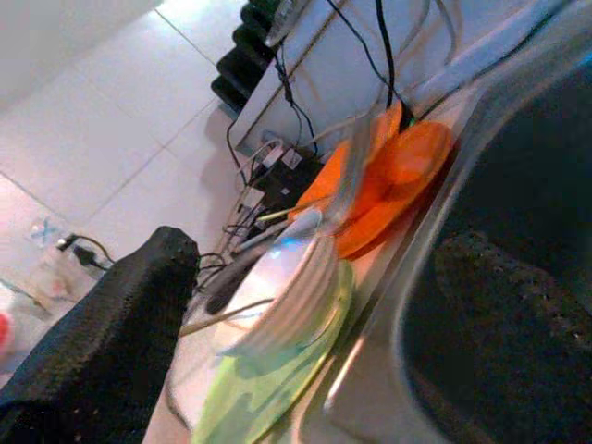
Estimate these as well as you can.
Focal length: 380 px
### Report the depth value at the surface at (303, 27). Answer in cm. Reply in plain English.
From the look of it, the surface at (303, 27) is 54.1 cm from the camera.

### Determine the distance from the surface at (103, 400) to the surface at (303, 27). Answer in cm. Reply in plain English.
Going straight from the surface at (103, 400) to the surface at (303, 27) covers 57.4 cm.

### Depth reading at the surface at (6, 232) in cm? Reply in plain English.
In this image, the depth of the surface at (6, 232) is roughly 74.2 cm.

